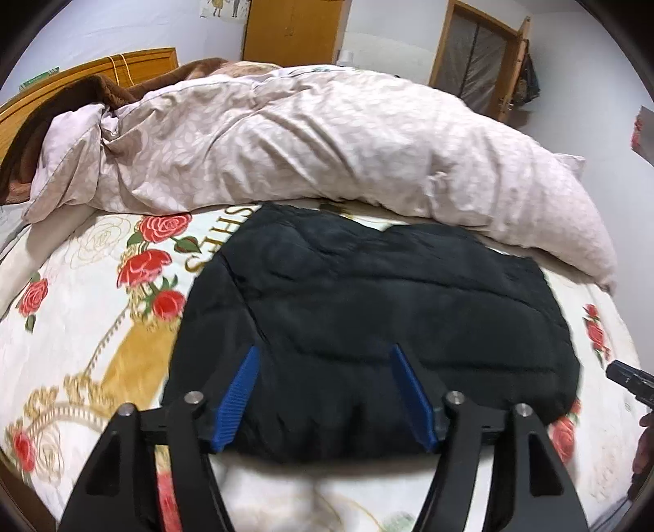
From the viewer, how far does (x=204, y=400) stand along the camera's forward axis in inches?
2.67

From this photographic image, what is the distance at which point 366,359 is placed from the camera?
6.56 inches

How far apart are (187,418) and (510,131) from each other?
0.76 meters

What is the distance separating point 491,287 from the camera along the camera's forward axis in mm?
209

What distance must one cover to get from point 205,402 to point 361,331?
129 mm

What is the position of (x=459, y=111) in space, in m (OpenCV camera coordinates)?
(0.333, -0.413, 0.445)

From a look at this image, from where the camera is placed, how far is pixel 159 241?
0.35 meters

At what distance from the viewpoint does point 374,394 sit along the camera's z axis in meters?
0.15

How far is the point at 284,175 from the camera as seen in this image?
41.5 centimetres

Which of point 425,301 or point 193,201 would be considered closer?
point 425,301

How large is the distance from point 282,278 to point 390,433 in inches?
6.12

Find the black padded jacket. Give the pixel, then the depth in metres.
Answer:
[368,311], 0.189 metres

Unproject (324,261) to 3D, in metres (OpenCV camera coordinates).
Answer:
(0.001, -0.018, 0.235)

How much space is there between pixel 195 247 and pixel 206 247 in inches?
0.72

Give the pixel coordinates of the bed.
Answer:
(82, 327)

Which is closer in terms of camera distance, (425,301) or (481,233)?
(425,301)

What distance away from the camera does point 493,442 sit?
0.06m

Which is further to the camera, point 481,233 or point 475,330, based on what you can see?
point 481,233

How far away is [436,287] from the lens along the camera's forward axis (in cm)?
20.5
